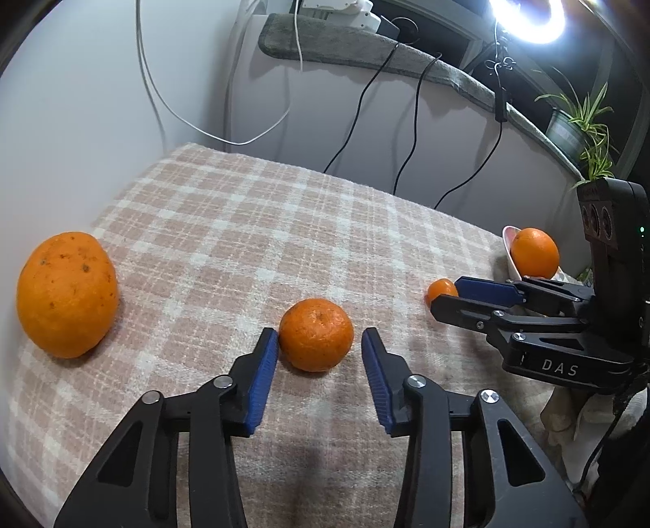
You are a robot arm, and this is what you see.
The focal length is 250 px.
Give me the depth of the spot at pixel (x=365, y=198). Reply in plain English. Maybe 248 millimeters.
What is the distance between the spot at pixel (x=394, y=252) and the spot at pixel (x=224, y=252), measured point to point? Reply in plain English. Roughly 137 millimeters.
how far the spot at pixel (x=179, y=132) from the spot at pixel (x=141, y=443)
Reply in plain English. Roughly 336 millimeters.
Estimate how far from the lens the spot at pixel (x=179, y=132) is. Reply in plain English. That's 251 millimeters.
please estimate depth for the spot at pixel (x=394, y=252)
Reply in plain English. The camera is 206 millimeters from the spot at pixel (x=394, y=252).
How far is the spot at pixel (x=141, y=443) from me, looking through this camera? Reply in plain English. Roughly 43 millimeters.
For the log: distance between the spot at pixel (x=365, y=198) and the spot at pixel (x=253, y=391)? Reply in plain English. I'd say 219 millimeters.
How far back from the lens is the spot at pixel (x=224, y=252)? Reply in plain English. It's about 163 millimeters away.
